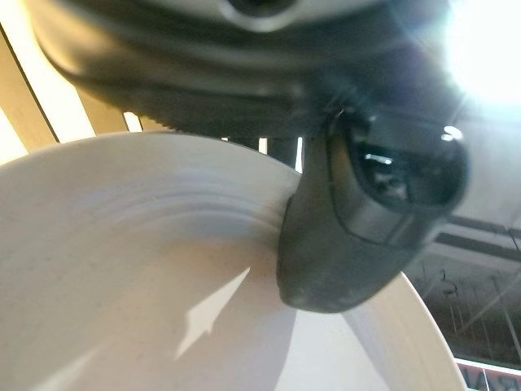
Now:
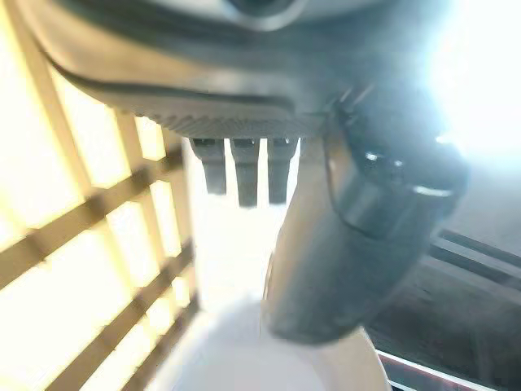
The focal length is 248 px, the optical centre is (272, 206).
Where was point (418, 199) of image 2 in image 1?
on the gripper
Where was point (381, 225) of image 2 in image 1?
on the gripper
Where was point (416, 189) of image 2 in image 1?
on the gripper
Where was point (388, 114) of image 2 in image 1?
moved
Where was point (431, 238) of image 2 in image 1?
on the gripper
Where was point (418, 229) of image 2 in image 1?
on the gripper
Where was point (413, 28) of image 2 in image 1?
on the gripper
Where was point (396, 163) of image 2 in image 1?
moved
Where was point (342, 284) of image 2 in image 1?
on the gripper
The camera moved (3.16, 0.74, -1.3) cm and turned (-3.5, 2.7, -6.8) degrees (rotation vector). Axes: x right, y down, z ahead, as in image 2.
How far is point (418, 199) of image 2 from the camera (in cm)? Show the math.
Same point in image 1: it moves with the camera, so can't triangulate
Estimated depth: about 4.9 cm
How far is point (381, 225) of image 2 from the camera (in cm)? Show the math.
Same point in image 1: it moves with the camera, so can't triangulate
Estimated depth: about 5.4 cm
